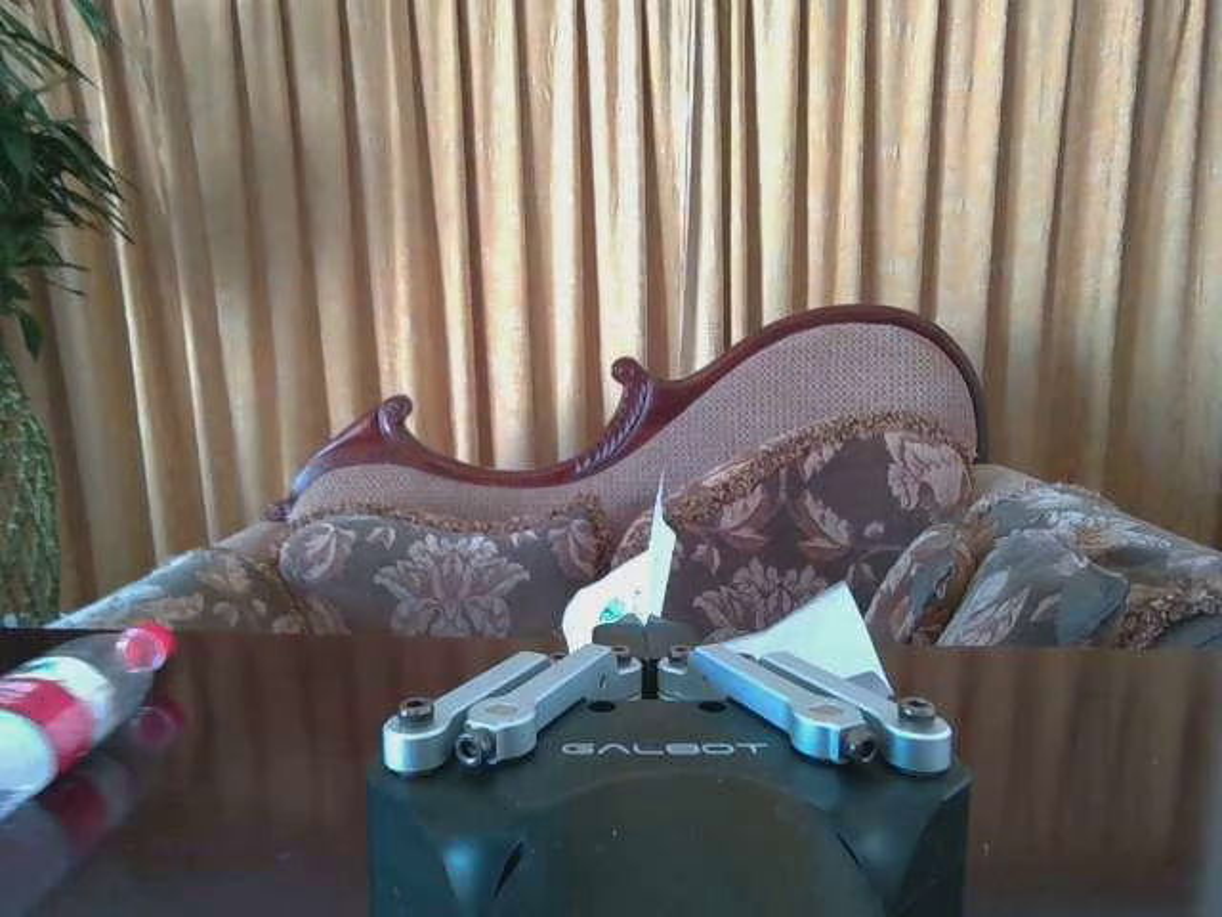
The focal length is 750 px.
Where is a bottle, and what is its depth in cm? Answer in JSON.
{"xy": [69, 696], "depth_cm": 43.1}
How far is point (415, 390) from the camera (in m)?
2.332
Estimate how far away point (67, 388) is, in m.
2.411
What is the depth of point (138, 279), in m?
2.346
